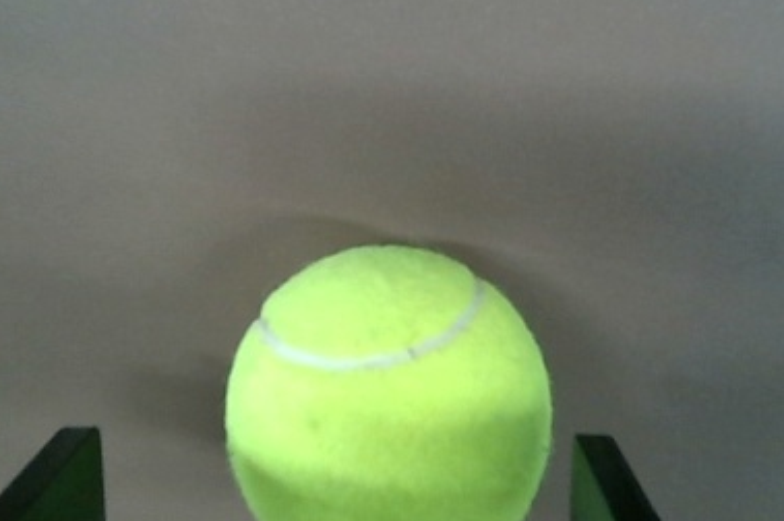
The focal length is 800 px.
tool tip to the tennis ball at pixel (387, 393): 2.7 centimeters
